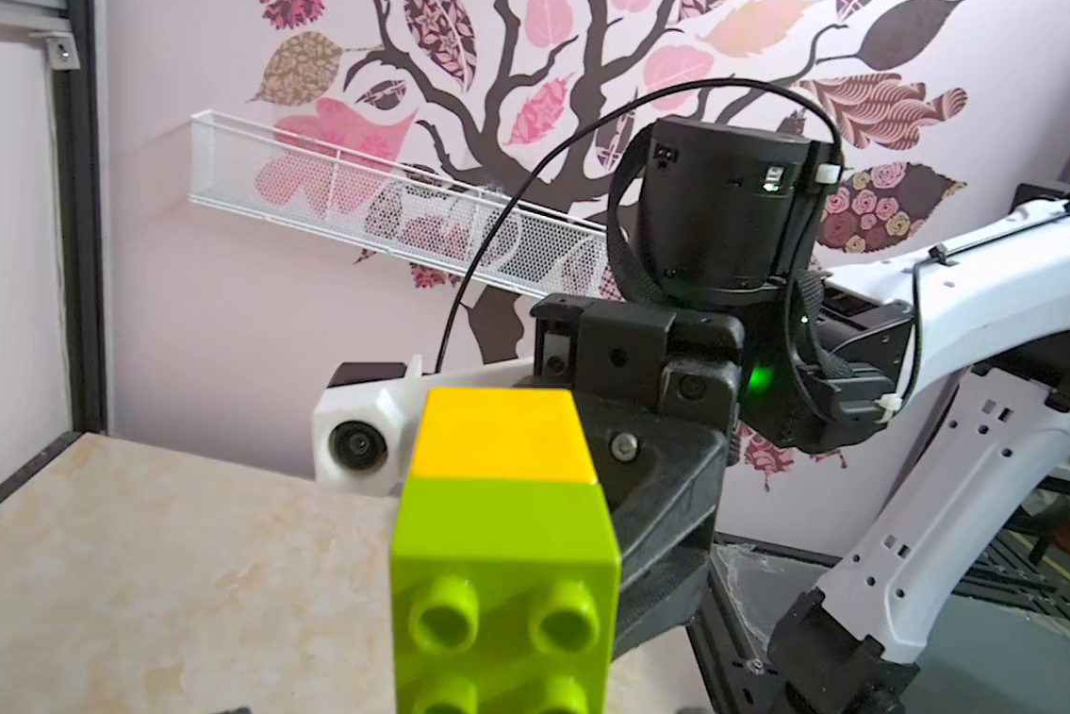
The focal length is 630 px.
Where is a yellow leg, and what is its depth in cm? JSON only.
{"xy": [501, 436], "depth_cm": 11.8}
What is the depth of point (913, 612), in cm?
45.2
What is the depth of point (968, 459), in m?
0.42
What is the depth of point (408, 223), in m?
0.71
